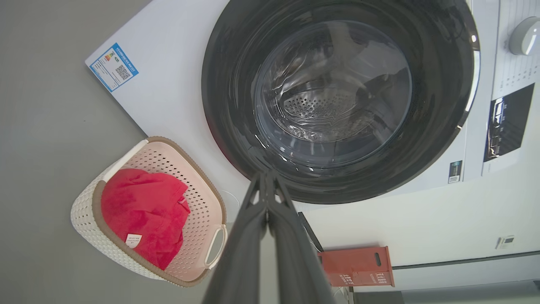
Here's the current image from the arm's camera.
What's the depth of the laundry basket at (90, 225) in this frame? Use m.
From the viewpoint of this photo, the laundry basket at (90, 225) is 0.320 meters away.
Need depth of the surface at (207, 261) from the camera. Use m.
The distance from the camera to the surface at (207, 261) is 0.464 meters.
hey which is further back, the surface at (373, 82) or the surface at (357, 152)
In this photo, of the surface at (373, 82) and the surface at (357, 152), the more distant one is the surface at (357, 152).
Say the depth of the surface at (311, 147). Use m.
The camera's distance to the surface at (311, 147) comes out to 0.509 meters.
